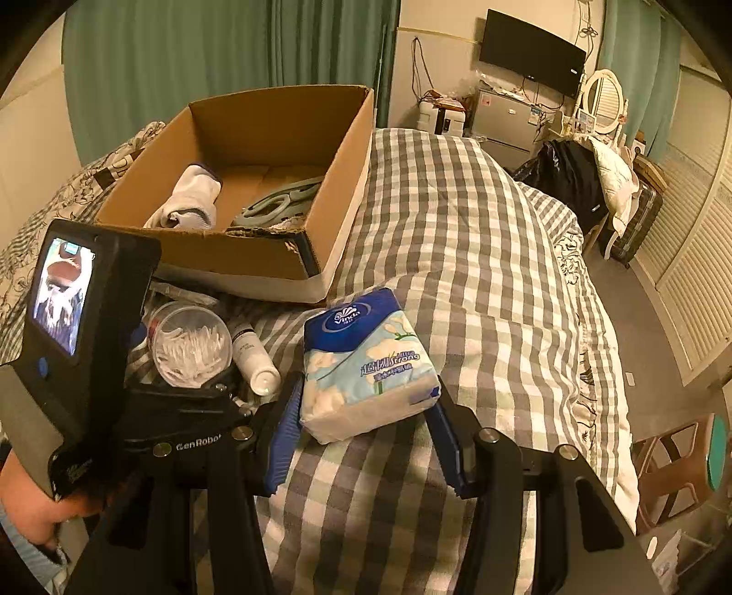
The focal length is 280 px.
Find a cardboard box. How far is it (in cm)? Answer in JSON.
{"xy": [263, 139], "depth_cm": 26.8}
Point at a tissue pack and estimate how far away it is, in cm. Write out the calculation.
Location: (369, 372)
Opposite edges: (304, 389), (420, 341)
Apparent span = sqrt((420 - 304)^2 + (389 - 341)^2) = 126 px
Real span: about 4.8 cm
Depth = focal length * real span / apparent span = 280 * 4.8 / 126 = 10.7 cm
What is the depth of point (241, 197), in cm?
27.6
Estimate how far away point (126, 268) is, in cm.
7.1
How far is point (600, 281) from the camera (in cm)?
135.3
